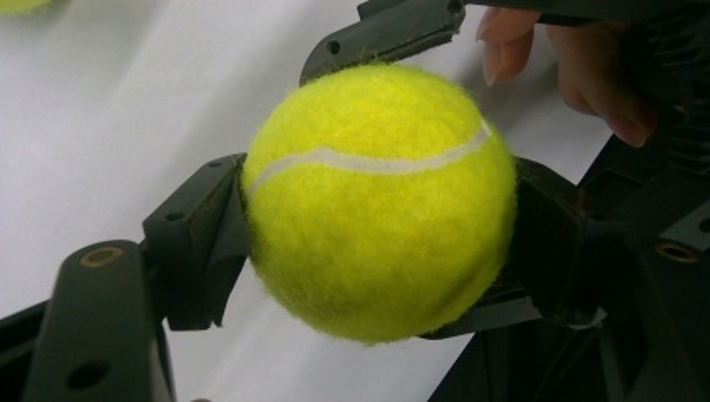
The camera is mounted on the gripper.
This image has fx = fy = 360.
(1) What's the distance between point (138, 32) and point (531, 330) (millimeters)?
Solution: That's roughly 251 millimeters.
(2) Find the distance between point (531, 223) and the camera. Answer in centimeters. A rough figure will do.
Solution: I'd estimate 7 centimeters.
